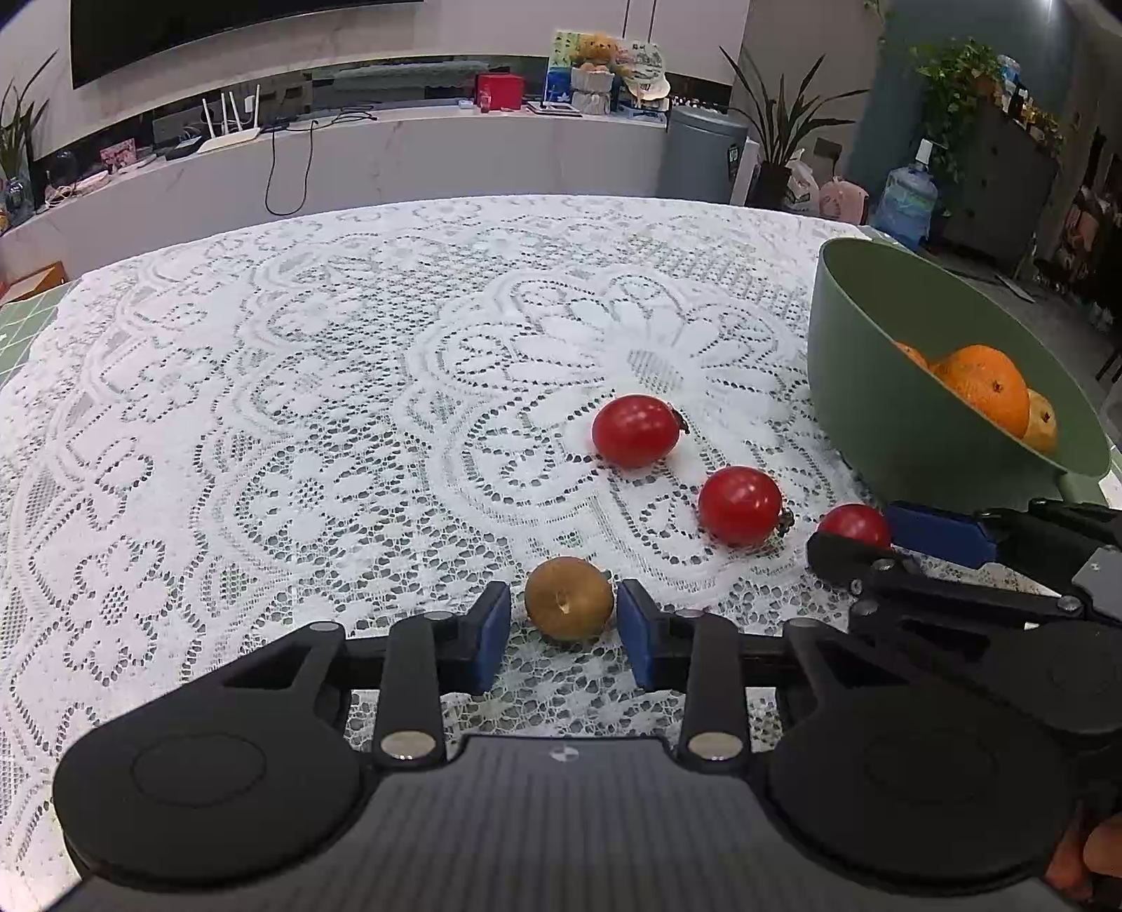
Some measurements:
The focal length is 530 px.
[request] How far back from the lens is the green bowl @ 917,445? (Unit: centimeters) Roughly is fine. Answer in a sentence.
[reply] In camera coordinates, the green bowl @ 917,445 has a depth of 18 centimeters.
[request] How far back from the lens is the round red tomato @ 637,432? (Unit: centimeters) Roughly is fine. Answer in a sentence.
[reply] In camera coordinates, the round red tomato @ 637,432 has a depth of 21 centimeters.
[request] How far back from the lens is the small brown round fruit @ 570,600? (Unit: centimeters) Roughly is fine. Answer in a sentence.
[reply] In camera coordinates, the small brown round fruit @ 570,600 has a depth of 15 centimeters.
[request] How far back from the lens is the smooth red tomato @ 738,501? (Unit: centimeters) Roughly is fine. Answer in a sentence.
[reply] In camera coordinates, the smooth red tomato @ 738,501 has a depth of 19 centimeters.
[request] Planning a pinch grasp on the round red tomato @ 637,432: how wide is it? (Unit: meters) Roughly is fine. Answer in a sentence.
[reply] To grasp the round red tomato @ 637,432, the gripper must open about 0.03 meters.
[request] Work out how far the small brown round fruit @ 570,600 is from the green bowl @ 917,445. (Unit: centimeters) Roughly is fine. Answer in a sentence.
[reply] The segment joining the small brown round fruit @ 570,600 and the green bowl @ 917,445 has a length of 15 centimeters.
